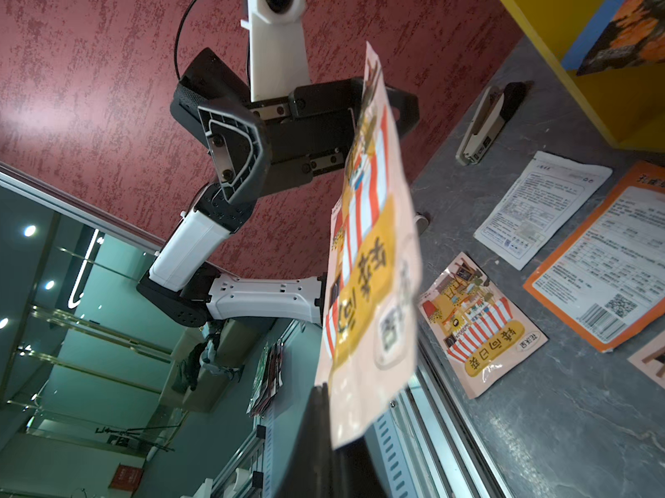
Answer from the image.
Compare the depth of the spot at pixel (356, 450) and the spot at pixel (478, 185). Which is farther? Return JSON.
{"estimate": "spot at pixel (478, 185)"}
How far is the spot at pixel (486, 167) to the spot at pixel (286, 414) (cm)? Return JSON.
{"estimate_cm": 68.5}
What's the depth of the spot at pixel (350, 64) in this frame (cm)? Return JSON.
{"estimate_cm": 61.4}
Please tell me whether the spot at pixel (286, 414) or the spot at pixel (523, 241) is farther from the camera. Return JSON.
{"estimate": "spot at pixel (286, 414)"}
